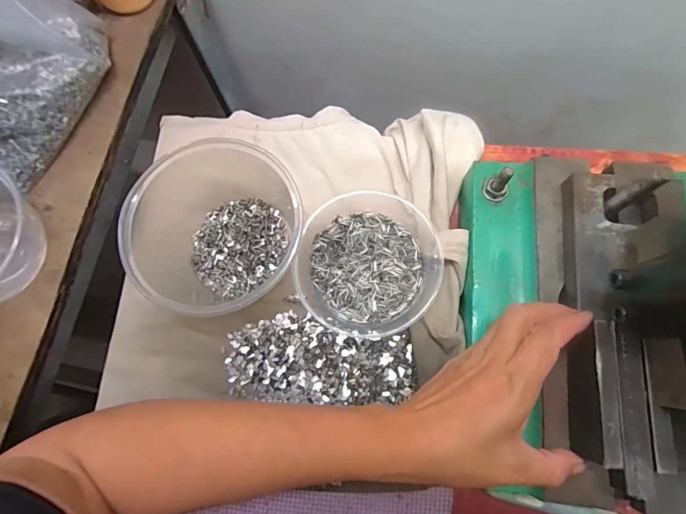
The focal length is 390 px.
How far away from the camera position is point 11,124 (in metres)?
0.348

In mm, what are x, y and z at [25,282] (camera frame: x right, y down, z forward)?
(-281, 23, 355)

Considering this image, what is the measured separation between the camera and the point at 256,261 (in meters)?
0.373

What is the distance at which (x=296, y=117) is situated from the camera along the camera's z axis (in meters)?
0.432

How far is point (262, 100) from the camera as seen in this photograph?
0.644 m

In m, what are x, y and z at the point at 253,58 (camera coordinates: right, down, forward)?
(-0.131, -0.294, 0.587)

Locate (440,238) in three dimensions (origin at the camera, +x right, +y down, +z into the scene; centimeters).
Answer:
(8.4, -1.6, 33.2)

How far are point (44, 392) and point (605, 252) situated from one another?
509 mm

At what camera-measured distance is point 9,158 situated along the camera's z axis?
361mm

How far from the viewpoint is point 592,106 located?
1.821 feet

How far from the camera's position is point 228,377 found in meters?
0.346

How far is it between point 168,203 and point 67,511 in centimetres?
24.7

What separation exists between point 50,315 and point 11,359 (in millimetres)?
46

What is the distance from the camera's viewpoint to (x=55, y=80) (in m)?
0.356

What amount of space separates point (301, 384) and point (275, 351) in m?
0.037

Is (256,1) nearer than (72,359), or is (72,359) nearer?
(72,359)

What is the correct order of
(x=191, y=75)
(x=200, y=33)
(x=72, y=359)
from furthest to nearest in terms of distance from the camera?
(x=191, y=75)
(x=200, y=33)
(x=72, y=359)

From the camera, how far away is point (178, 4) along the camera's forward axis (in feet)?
1.462

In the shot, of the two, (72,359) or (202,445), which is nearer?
(202,445)

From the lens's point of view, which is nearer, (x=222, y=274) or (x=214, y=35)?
(x=222, y=274)

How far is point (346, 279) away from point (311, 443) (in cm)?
13.7

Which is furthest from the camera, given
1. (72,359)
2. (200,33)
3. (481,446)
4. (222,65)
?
(222,65)

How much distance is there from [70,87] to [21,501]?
0.337 metres
